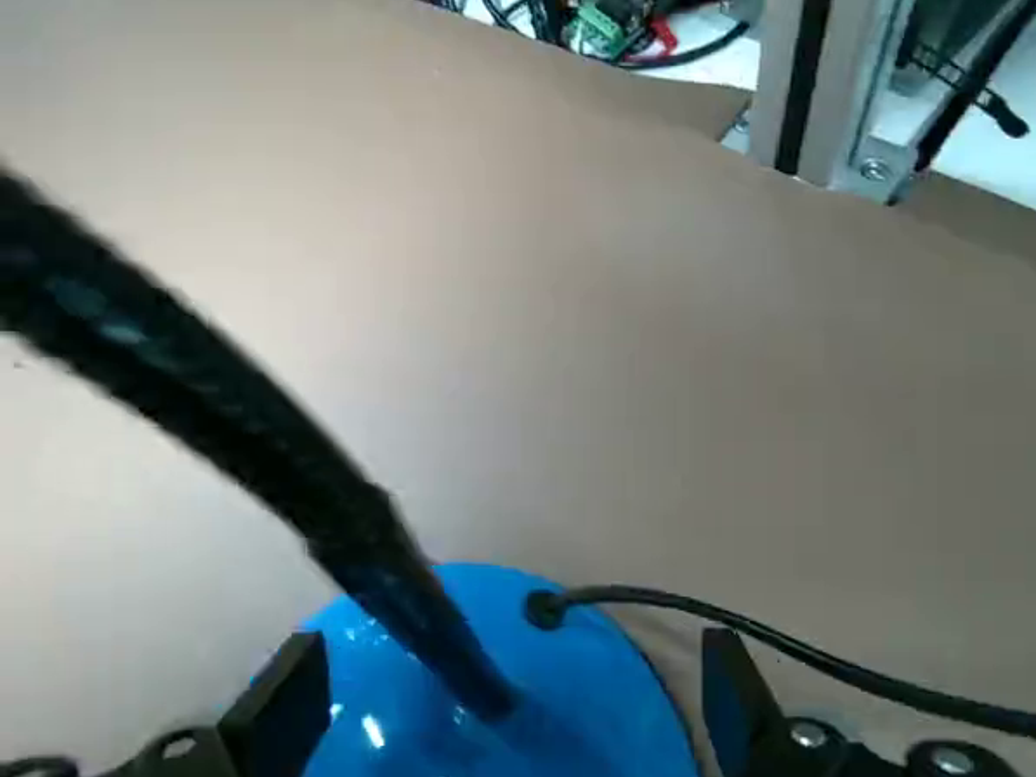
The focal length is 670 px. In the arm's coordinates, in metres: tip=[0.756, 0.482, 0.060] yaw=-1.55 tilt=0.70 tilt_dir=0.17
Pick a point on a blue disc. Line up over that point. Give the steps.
Blue disc: pixel (590, 729)
Spot straight below the gripper: (535, 657)
Gap right in the picture ≈ 0.015 m
Gap up in the picture ≈ -0.016 m
Picture right, in the arm's axes = (cos(yaw), sin(yaw)) = (cos(-1.55), sin(-1.55)) = (0.021, -1.000)
Picture up, in the arm's axes = (-sin(yaw), cos(yaw)) = (1.000, 0.021)
Move = gap right * picture right + gap up * picture up = 0.015 * (0.021, -1.000) + (-0.016) * (1.000, 0.021) = (-0.016, -0.015) m
Target = tip + move = (0.756, 0.482) + (-0.016, -0.015) = (0.740, 0.467) m
Length of the move = sqrt((-0.016)^2 + (-0.015)^2) = 0.022 m
Lined up to begin with (within 0.02 m)? 0.022 >= 0.02, so no
